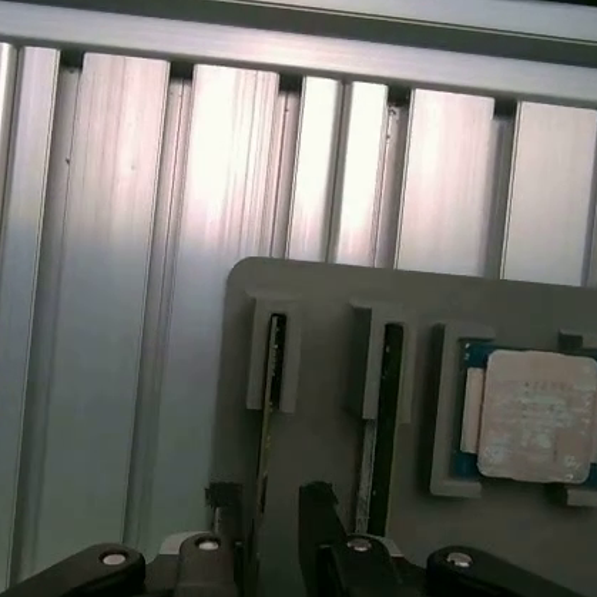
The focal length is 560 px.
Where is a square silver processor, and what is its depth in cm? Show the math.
Position in the image: (536, 409)
Opposite edges: (527, 480), (540, 352)
Apparent size = √((540 − 527)² + (480 − 352)²) = 129 px
Physical size ≈ 4.3 cm
Distance from the camera = focal length × physical size ÷ apparent size = 560 × 4.3 ÷ 129 = 18.7 cm
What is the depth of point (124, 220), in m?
0.201
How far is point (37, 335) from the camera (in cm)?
20.1
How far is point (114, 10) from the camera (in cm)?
20.2
